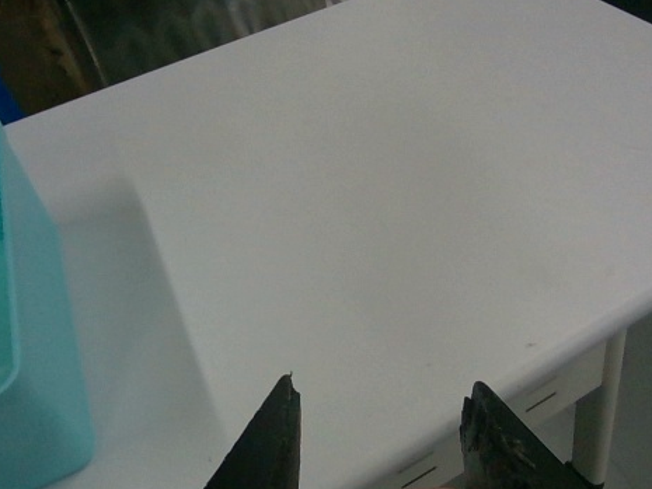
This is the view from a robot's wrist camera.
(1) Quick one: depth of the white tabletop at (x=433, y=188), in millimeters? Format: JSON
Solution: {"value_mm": 445}
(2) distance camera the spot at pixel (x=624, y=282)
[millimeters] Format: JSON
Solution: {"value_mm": 362}
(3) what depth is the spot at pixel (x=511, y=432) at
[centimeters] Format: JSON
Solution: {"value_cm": 8.1}
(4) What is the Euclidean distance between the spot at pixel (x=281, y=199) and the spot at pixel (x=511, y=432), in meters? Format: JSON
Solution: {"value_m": 0.385}
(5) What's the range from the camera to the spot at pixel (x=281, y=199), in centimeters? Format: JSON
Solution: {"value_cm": 45.6}
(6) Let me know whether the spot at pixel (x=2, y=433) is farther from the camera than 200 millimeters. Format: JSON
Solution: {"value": true}
